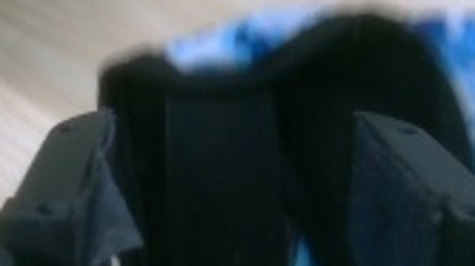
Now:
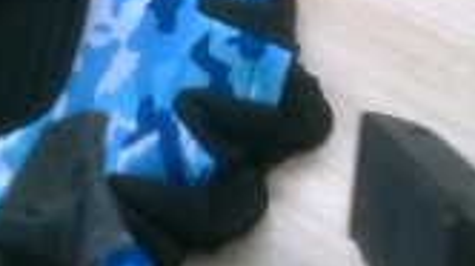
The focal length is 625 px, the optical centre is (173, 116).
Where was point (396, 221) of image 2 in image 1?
on the gripper
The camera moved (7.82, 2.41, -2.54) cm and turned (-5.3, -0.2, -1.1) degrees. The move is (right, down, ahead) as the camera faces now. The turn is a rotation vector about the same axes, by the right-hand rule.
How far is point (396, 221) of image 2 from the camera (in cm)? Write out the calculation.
Same point in image 1: it moves with the camera, so can't triangulate
Depth ≈ 8.7 cm
